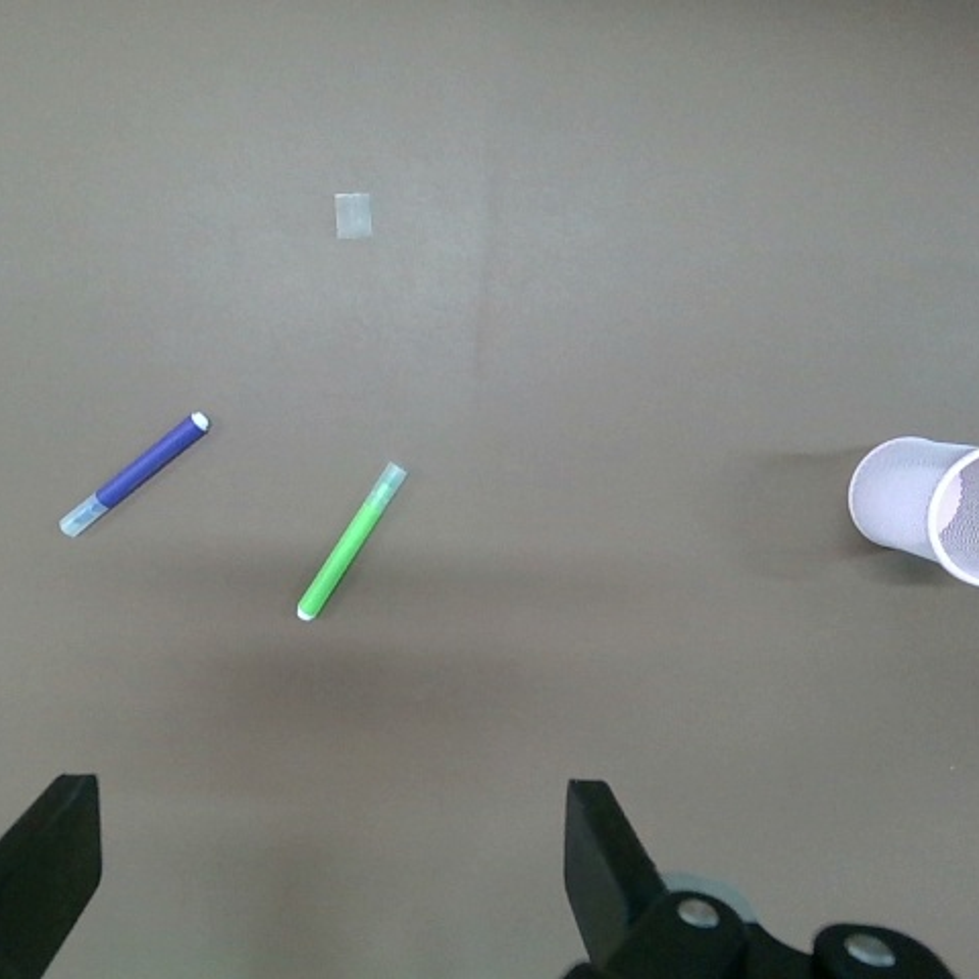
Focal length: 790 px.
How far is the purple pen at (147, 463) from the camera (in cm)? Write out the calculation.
True size ≈ 13.5 cm
Edges: (63, 532), (204, 418)
Apparent size = √((204 − 63)² + (532 − 418)²) = 181 px
Distance from the camera = focal length × true size / apparent size = 790 × 13.5 / 181 = 58.9 cm
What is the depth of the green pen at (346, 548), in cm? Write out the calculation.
True size ≈ 13.3 cm
Edges: (301, 619), (399, 466)
Apparent size = √((399 − 301)² + (619 − 466)²) = 182 px
Distance from the camera = focal length × true size / apparent size = 790 × 13.3 / 182 = 57.7 cm
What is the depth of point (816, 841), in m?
0.614
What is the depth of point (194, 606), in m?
0.589
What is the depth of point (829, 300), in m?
0.551
